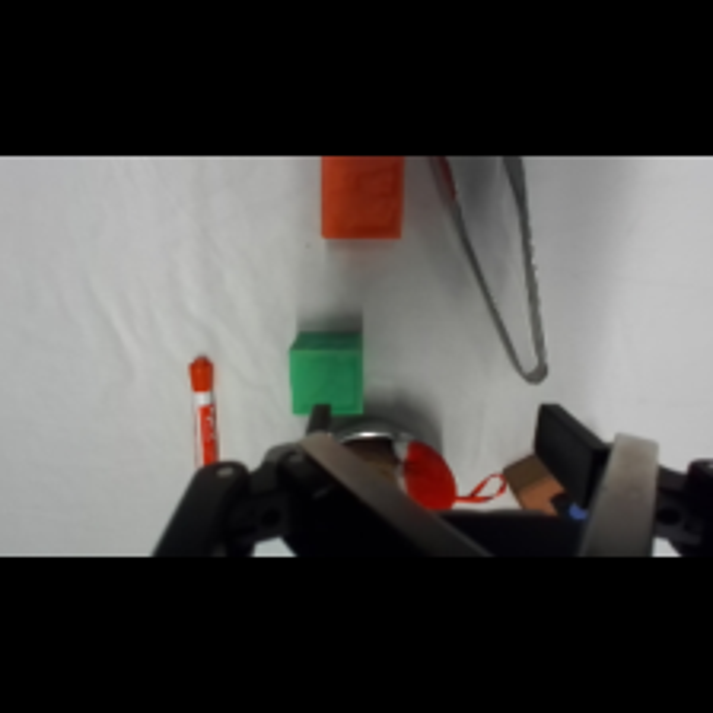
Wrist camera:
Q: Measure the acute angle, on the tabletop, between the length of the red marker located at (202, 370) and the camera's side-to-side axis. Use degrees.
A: 89°.
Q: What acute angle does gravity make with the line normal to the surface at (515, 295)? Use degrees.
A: 0°.
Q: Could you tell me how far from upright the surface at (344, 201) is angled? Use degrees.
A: 88°.
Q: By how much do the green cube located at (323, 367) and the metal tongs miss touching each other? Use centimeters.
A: 10.6 cm.
